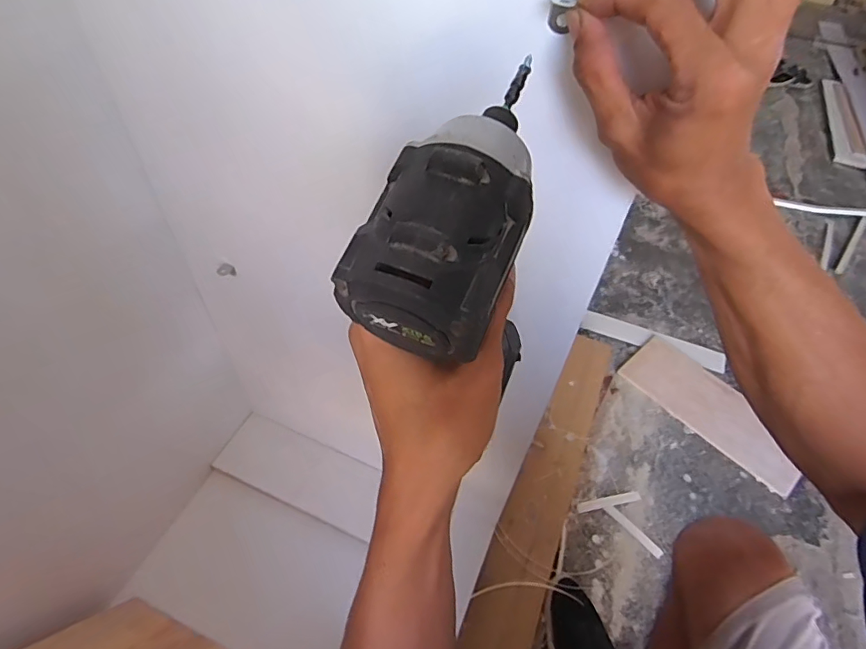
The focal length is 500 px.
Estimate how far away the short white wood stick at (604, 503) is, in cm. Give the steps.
Edges: (576, 509), (639, 495)
Physical span ≈ 12.6 cm
Span in pixels = √((639 - 576)² + (509 - 495)²) = 65 px
Distance = focal length · physical span / span in pixels = 500 · 12.6 / 65 = 96.9 cm
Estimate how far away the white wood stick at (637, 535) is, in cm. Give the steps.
Edges: (607, 506), (661, 556)
Physical span ≈ 13.8 cm
Span in pixels = √((661 - 607)² + (556 - 506)²) = 74 px
Distance = focal length · physical span / span in pixels = 500 · 13.8 / 74 = 93.2 cm
